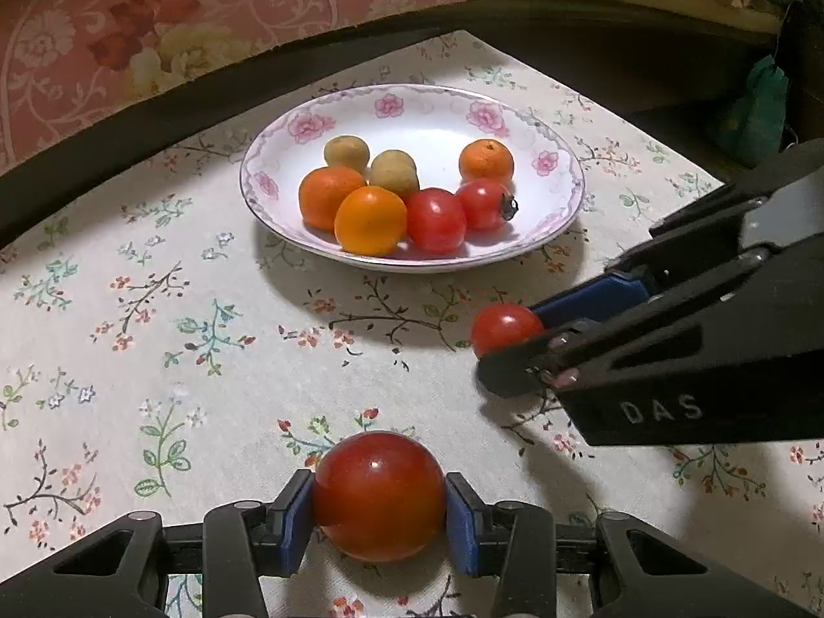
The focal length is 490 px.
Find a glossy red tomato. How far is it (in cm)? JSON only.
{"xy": [377, 493], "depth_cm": 12.8}
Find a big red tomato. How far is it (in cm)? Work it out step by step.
Pixel: (435, 224)
Endpoints: (407, 220), (466, 220)
Size in pixels = 466 - 407 = 59 px
Physical size ~ 2.8 cm
Distance from the camera = focal length * physical size / size in pixels = 490 * 2.8 / 59 = 23.3 cm
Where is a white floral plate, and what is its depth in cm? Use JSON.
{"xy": [428, 122], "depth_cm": 29.4}
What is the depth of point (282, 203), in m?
0.243
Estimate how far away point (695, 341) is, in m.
0.081
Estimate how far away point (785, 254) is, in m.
0.076
